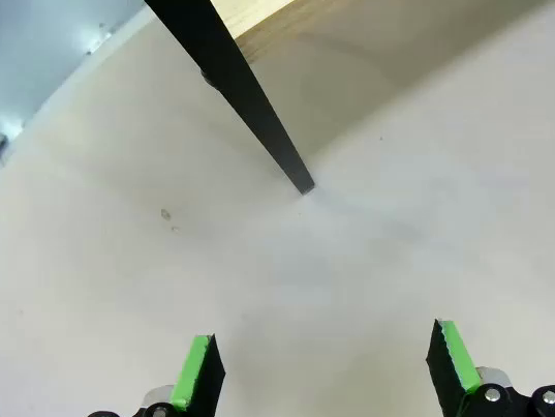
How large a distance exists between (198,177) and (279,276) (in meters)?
0.090

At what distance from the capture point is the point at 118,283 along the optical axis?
0.859 ft

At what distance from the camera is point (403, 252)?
225 mm

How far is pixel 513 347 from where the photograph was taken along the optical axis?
0.199 meters

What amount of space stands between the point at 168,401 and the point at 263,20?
0.347 ft

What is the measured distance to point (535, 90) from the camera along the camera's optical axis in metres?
0.221

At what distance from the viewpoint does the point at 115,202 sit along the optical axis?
0.273m

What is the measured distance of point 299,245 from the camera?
23.9 centimetres

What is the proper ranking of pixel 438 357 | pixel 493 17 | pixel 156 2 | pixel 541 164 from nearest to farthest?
pixel 156 2, pixel 438 357, pixel 541 164, pixel 493 17

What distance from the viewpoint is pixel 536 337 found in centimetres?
19.6

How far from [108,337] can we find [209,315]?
9.0 cm

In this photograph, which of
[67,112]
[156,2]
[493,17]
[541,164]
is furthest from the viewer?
[67,112]

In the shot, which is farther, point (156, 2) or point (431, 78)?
point (431, 78)

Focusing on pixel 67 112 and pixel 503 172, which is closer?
pixel 503 172

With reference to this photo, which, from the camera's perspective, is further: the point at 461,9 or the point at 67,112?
the point at 67,112

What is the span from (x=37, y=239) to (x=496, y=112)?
383 mm

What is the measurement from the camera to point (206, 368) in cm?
11.0

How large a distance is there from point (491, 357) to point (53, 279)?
0.340 meters

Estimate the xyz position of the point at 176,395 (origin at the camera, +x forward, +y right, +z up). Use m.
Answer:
(0.093, -0.029, -0.051)

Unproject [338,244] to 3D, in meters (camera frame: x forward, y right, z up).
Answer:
(0.234, 0.038, -0.023)

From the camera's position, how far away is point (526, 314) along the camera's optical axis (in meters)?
0.200

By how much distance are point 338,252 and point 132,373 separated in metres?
0.176

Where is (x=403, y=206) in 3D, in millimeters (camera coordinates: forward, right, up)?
(229, 80, 2)
